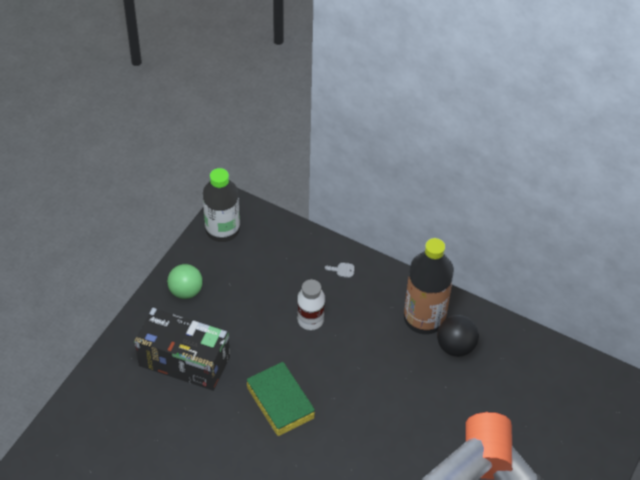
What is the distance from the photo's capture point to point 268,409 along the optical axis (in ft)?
6.491

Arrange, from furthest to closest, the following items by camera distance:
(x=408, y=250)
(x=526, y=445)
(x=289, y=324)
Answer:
1. (x=408, y=250)
2. (x=289, y=324)
3. (x=526, y=445)

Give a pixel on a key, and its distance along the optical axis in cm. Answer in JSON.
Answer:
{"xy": [342, 270], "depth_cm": 217.1}

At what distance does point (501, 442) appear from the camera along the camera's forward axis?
62.60 inches

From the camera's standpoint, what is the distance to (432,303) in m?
2.029

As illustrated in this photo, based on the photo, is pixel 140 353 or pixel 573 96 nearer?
pixel 140 353

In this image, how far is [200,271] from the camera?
216.8cm

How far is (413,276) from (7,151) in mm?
1504

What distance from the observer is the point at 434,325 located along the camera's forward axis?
6.833ft

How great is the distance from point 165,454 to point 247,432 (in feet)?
0.425

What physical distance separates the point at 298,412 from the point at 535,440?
0.369 m

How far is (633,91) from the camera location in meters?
2.126

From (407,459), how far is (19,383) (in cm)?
111.9

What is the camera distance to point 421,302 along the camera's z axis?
2032 millimetres

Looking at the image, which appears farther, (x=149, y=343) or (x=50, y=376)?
(x=50, y=376)

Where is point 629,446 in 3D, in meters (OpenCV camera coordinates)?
(0.477, 0.319, 1.981)

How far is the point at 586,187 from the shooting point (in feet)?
7.694

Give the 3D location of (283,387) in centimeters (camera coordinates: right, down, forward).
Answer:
(-5.7, 23.0, 200.3)
